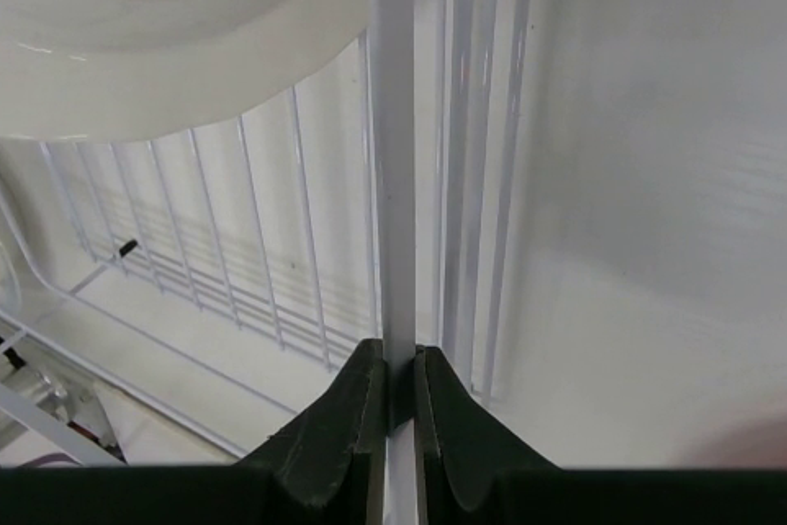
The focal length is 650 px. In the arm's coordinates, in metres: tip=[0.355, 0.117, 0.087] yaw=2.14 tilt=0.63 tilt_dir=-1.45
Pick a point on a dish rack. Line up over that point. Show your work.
Dish rack: pixel (185, 221)
Where the gripper would land: (555, 191)
Gap right in the picture ≈ -0.204 m
Gap up in the picture ≈ -0.076 m
Picture right, in the arm's axes = (cos(yaw), sin(yaw)) = (cos(2.14), sin(2.14)) = (-0.539, 0.842)
Picture up, in the arm's axes = (-sin(yaw), cos(yaw)) = (-0.842, -0.539)
Move = gap right × picture right + gap up × picture up = -0.204 × (-0.539, 0.842) + (-0.076) × (-0.842, -0.539) = (0.174, -0.131) m
Target = tip + move = (0.355, 0.117) + (0.174, -0.131) = (0.529, -0.014) m
Length of the move = √(0.174² + (-0.131)²) = 0.218 m
Lined up already (within 0.02 m)? 0.218 ≥ 0.02, so no
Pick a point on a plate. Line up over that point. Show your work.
Plate: pixel (102, 4)
Where the gripper would land: (555, 191)
Gap right in the picture ≈ -0.038 m
Gap up in the picture ≈ 0.079 m
Picture right, in the arm's axes = (cos(yaw), sin(yaw)) = (cos(2.14), sin(2.14)) = (-0.539, 0.842)
Picture up, in the arm's axes = (-sin(yaw), cos(yaw)) = (-0.842, -0.539)
Move = gap right × picture right + gap up × picture up = -0.038 × (-0.539, 0.842) + 0.079 × (-0.842, -0.539) = (-0.046, -0.075) m
Target = tip + move = (0.355, 0.117) + (-0.046, -0.075) = (0.309, 0.042) m
Length of the move = √((-0.046)² + (-0.075)²) = 0.088 m
Lined up already (within 0.02 m)? 0.088 ≥ 0.02, so no
